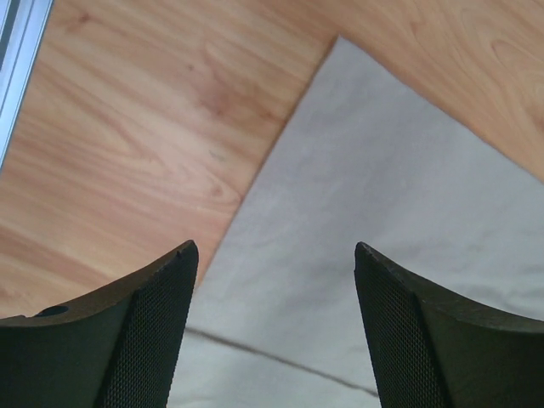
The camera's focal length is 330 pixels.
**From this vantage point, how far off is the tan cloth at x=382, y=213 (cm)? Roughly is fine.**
26 cm or so.

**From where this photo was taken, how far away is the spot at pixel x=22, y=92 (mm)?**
About 214 mm from the camera.

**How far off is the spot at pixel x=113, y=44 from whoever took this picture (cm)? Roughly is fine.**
It's 21 cm away.

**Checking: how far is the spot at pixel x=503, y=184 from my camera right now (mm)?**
About 260 mm from the camera.

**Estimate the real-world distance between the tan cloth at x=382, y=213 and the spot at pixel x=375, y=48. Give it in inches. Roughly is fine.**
About 5 in, straight-line.

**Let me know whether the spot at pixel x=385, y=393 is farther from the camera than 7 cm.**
yes

